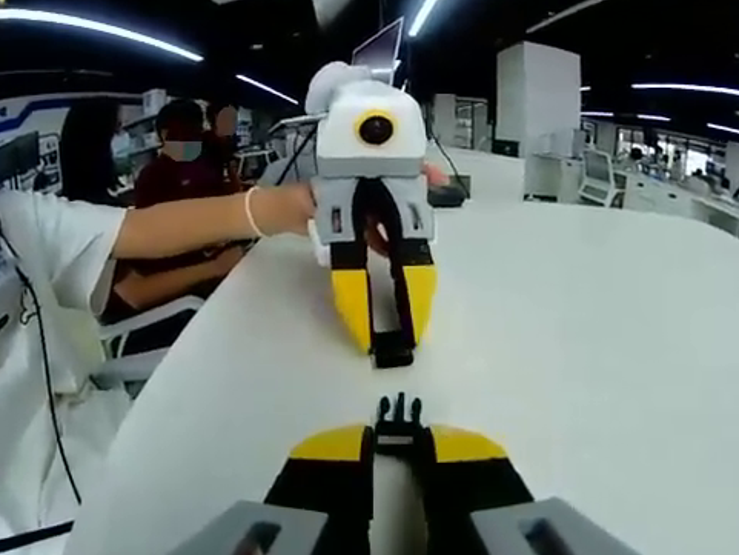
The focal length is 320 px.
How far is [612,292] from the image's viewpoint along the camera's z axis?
224 mm

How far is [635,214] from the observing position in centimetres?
52.7

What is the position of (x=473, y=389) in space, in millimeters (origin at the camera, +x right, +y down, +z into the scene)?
(50, 55, 146)

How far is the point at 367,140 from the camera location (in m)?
0.205

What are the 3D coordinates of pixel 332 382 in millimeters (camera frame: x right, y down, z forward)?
(-19, 53, 160)

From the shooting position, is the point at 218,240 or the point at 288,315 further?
the point at 218,240

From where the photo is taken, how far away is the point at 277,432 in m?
0.129

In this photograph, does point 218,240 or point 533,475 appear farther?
point 218,240

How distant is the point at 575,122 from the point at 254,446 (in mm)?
5428

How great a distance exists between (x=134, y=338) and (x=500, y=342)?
67.0cm

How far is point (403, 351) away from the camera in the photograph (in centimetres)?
16.8

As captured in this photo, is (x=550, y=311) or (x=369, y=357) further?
(x=550, y=311)

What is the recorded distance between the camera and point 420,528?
8.5 centimetres

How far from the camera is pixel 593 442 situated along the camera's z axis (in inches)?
4.06

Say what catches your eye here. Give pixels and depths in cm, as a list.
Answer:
- laptop [378,53]: 70.9 cm

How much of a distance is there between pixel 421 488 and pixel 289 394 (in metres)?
0.080

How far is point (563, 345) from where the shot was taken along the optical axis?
170 mm

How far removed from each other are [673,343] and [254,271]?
0.364 meters
